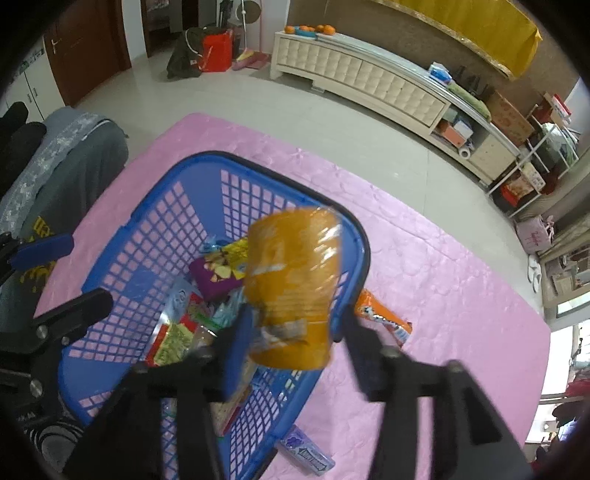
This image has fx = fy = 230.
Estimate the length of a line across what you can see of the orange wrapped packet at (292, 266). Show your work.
True size: about 8.0 cm
Edge pixels: (282, 369), (299, 207)
Size in pixels = sqrt((299 - 282)^2 + (369 - 207)^2) = 163 px
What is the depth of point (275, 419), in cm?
10.4
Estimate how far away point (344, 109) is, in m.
1.113
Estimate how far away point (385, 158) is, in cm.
99.2
